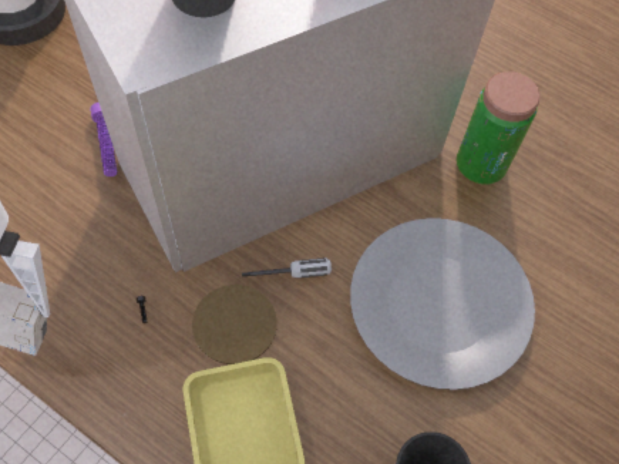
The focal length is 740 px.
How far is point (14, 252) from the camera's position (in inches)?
22.26

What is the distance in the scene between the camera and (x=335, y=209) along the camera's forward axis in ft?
2.930

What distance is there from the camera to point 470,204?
905 millimetres

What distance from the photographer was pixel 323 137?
2.487 ft

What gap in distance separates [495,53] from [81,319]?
64.4 centimetres

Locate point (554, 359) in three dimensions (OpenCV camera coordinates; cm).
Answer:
(27.1, 14.1, 81.3)

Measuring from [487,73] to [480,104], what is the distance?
0.202 meters

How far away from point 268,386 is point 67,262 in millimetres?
272

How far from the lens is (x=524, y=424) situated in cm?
77.7

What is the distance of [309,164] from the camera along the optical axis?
0.789m

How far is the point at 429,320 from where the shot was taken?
82.5 cm

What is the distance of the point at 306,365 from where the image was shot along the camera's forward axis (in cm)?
79.9

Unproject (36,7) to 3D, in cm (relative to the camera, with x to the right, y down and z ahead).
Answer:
(-35.5, -29.1, 97.9)

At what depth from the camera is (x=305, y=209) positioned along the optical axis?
87.1 centimetres

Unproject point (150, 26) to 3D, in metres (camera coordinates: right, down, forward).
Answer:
(-0.128, -0.165, 0.603)
